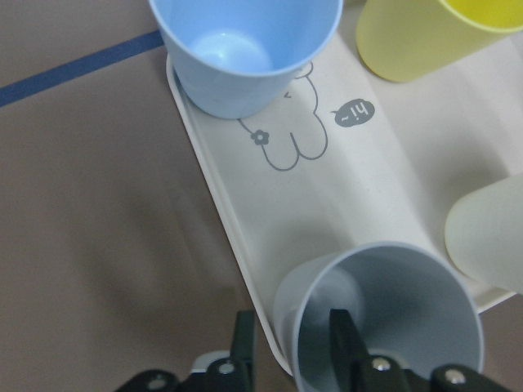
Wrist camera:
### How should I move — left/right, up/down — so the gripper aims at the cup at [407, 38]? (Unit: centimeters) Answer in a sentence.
It needs 6.0 cm to the right and 13.3 cm up.

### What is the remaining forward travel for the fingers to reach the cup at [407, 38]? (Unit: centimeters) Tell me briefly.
4.7 cm.

